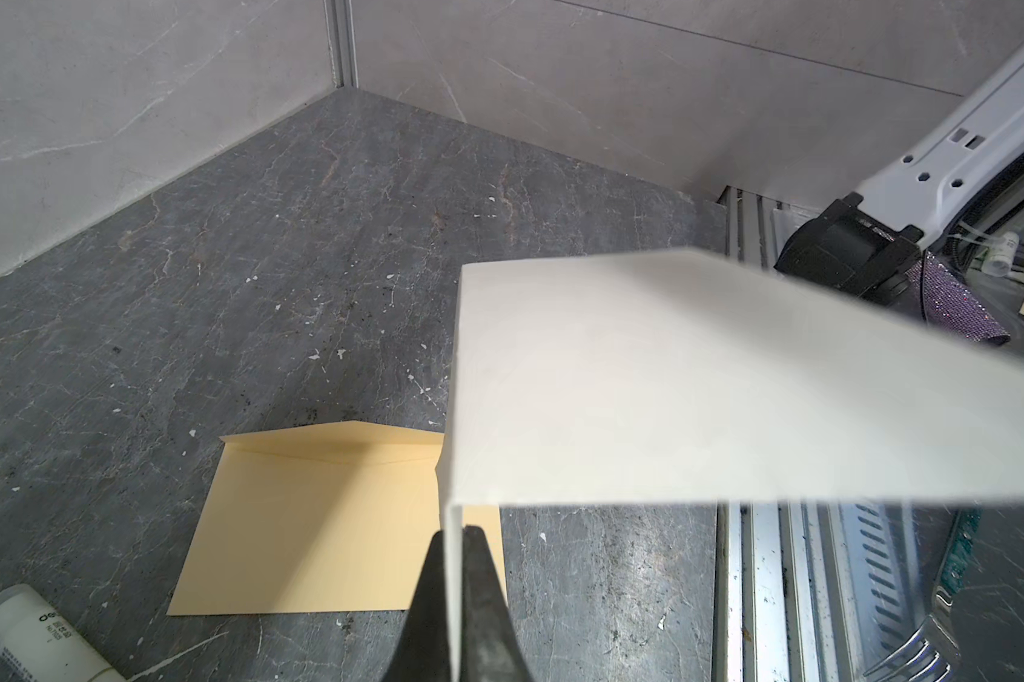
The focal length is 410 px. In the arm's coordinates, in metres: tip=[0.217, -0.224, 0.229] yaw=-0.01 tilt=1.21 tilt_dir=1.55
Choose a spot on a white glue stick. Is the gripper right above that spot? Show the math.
White glue stick: at (53, 647)
Spot straight below the gripper: (455, 559)
Offset right in the picture ≈ -0.217 m
Offset up in the picture ≈ 0.006 m (as if seen from straight overhead; perspective puts the point's pixel below the landing spot)
Picture right, in the arm's axes = (cos(yaw), sin(yaw)) = (cos(-0.01), sin(-0.01)) = (1.000, -0.010)
Picture up, in the arm's axes = (-sin(yaw), cos(yaw)) = (0.010, 1.000)
Move = offset right * picture right + offset up * picture up = -0.217 * (1.000, -0.010) + 0.006 * (0.010, 1.000) = (-0.217, 0.008) m
New position = tip + move = (0.217, -0.224) + (-0.217, 0.008) = (0.000, -0.216) m
Distance to move = sqrt((-0.217)^2 + 0.008^2) = 0.217 m
Lined up (within 0.02 m)? 0.217 >= 0.02, so no
